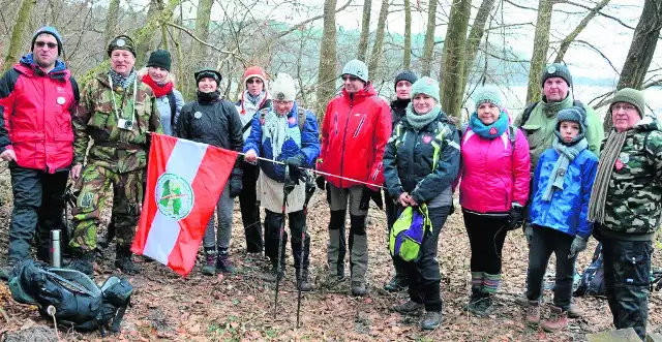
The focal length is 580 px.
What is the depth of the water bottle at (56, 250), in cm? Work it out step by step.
Endpoints: (55, 229), (56, 267)
Real span ~ 34.4 cm
Span in the image = sqrt((56 - 55)**2 + (267 - 229)**2) = 38 px
Depth = focal length * real span / span in the image = 580 * 34.4 / 38 = 525.1 cm
